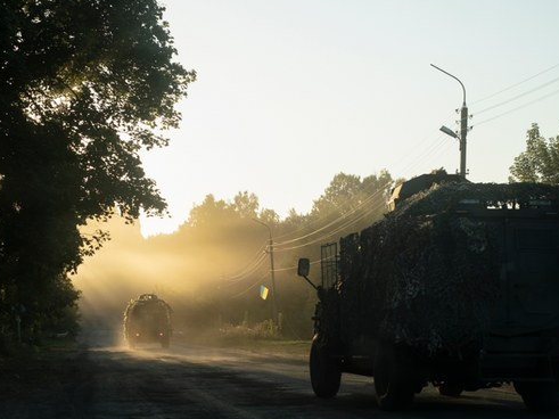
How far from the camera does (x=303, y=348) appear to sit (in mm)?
44507

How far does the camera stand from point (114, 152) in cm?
2913

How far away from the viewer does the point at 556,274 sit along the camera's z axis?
1214 centimetres

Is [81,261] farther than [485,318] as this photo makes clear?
Yes

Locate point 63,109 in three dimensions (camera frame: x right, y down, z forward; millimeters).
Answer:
(-6958, -3205, 28423)

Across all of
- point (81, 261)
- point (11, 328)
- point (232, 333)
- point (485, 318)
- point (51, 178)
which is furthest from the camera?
point (232, 333)

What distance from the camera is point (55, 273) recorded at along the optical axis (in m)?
32.3

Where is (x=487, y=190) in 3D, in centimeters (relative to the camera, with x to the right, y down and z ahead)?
(293, -26, 1234)

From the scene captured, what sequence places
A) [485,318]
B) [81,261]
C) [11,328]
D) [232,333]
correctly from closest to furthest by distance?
[485,318], [81,261], [11,328], [232,333]

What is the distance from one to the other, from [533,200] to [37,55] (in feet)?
58.0

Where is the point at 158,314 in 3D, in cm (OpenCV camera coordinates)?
(-744, 650, 5446)

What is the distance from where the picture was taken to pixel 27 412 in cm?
1394

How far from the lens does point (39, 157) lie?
25.2m

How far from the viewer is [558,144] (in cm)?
6493

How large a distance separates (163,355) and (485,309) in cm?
2867

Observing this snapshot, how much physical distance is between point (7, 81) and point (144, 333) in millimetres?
32484

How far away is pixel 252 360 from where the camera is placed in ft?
109

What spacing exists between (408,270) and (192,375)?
12047 millimetres

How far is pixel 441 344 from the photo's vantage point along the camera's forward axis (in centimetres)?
1153

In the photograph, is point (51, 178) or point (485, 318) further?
point (51, 178)

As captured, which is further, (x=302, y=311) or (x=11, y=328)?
(x=302, y=311)

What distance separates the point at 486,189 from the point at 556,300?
1.79 metres

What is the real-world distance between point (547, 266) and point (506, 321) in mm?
985
